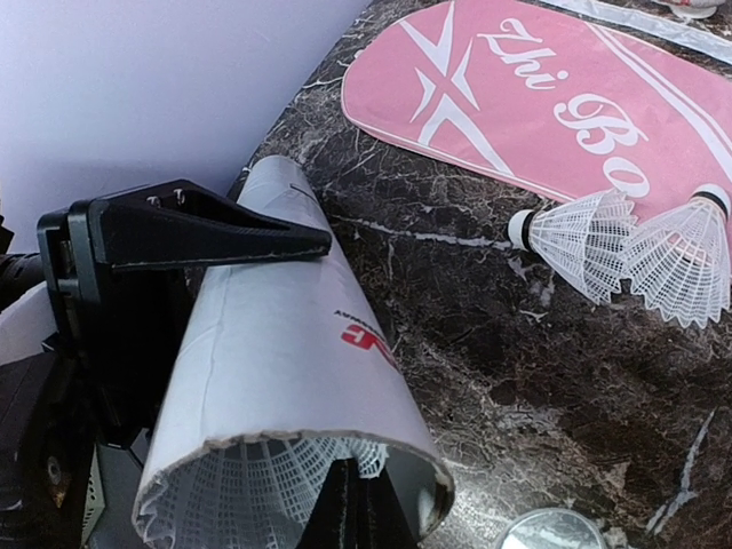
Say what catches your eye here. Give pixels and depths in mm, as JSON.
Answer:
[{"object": "long white tube", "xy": [287, 366], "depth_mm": 77}]

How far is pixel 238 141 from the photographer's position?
58.7cm

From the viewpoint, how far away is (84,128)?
0.436 metres

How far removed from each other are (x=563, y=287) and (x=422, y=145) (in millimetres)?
175

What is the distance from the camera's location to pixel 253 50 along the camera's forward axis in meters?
0.544

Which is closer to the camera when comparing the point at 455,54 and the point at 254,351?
the point at 254,351

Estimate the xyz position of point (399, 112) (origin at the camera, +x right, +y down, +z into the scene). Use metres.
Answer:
(0.044, -0.162, 0.365)

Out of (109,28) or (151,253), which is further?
(109,28)

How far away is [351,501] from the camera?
0.072 meters

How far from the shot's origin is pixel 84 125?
1.423 feet

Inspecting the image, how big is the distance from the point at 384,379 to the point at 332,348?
0.014 m

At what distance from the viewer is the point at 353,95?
429 millimetres

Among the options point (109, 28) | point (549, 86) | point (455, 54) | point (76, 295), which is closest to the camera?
point (76, 295)

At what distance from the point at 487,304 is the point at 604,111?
0.547 ft

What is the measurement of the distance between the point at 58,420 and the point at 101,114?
1.755 feet

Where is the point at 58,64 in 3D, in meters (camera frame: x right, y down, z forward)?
(-0.407, -0.290, 0.377)

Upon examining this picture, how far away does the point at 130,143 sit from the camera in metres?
0.486

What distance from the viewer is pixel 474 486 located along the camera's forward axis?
0.201 m
